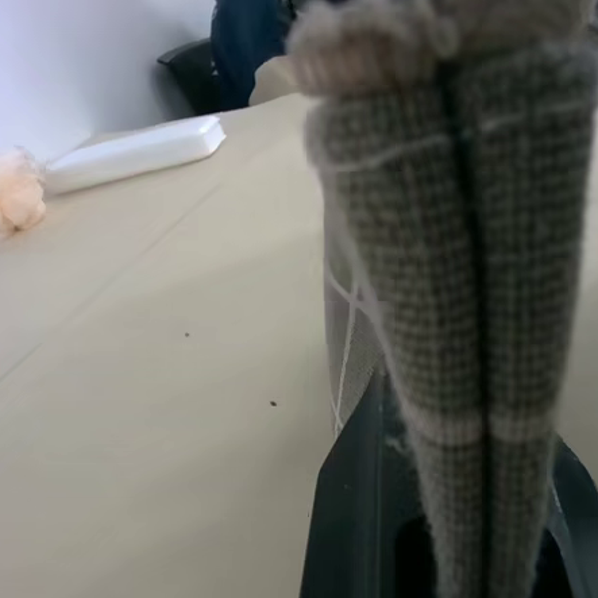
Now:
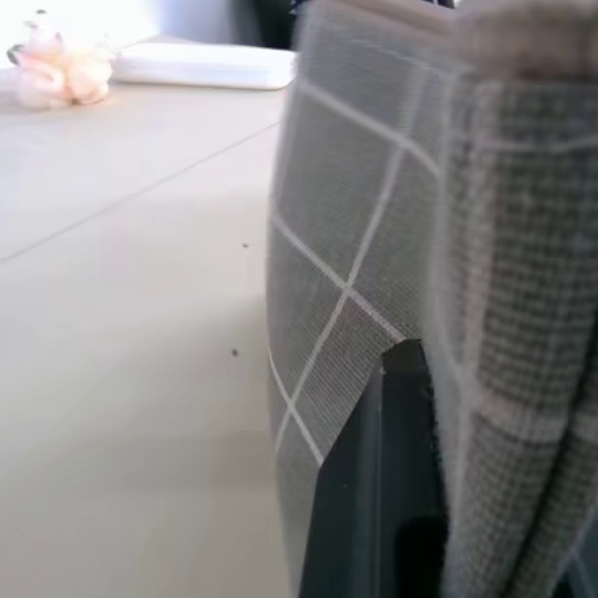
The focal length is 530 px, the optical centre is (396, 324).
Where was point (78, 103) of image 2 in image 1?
[19, 229]
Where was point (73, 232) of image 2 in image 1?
[27, 366]
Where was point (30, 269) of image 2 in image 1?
out of view
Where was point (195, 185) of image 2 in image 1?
[139, 281]
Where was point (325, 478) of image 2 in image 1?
on the gripper
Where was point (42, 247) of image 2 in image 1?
out of view
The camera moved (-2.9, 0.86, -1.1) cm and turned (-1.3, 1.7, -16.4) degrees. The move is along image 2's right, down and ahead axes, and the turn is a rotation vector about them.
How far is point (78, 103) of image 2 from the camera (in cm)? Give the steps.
In image 1: (19, 229)
Lens distortion: too large to triangulate
Estimated depth ≈ 49.8 cm
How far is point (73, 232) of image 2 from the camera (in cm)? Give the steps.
In image 1: (27, 366)
Lens distortion: too large to triangulate
Estimated depth ≈ 29.5 cm
